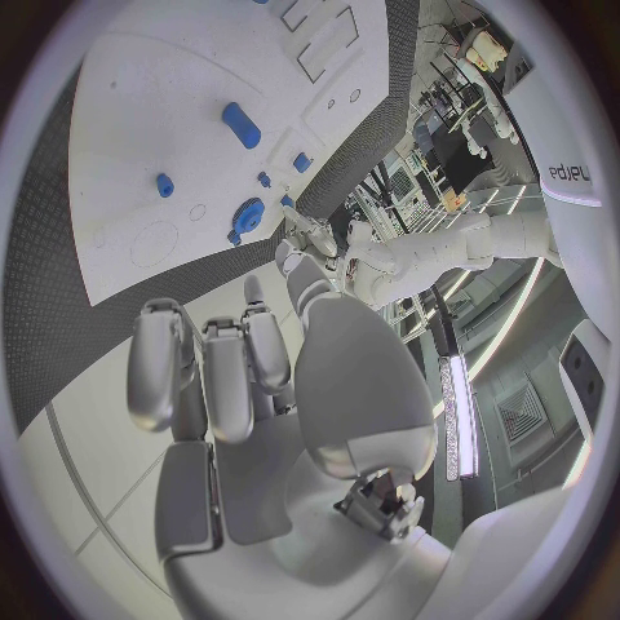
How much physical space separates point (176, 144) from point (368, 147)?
48.0 centimetres

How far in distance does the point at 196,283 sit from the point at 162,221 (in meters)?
0.193

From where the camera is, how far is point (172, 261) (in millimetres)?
211

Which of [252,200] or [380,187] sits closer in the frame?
[252,200]

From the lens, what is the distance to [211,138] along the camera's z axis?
120 mm

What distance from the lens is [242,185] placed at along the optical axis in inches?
8.32

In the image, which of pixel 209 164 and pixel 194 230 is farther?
pixel 194 230

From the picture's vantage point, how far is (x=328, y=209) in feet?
2.050

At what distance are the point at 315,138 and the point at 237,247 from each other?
23.5cm

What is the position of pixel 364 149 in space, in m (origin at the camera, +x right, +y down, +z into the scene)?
(0.165, -0.349, 0.375)

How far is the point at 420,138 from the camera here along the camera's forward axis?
1265 mm

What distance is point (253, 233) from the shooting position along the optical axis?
353mm

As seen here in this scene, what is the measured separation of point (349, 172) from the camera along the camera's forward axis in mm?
448

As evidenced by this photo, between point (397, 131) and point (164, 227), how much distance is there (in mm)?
627

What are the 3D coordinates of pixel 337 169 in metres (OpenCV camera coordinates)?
(0.088, -0.292, 0.389)

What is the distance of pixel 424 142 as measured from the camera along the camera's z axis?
4.181 ft

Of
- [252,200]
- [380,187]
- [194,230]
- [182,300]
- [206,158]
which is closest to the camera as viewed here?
[206,158]

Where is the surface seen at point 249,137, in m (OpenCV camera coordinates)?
(-0.041, -0.106, 0.104)

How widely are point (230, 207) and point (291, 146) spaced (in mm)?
114

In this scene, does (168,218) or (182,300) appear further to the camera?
(182,300)

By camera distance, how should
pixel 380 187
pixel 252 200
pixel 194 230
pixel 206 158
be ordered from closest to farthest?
pixel 206 158 < pixel 194 230 < pixel 252 200 < pixel 380 187

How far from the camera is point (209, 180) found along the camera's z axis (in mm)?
161

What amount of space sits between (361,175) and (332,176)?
0.688 feet
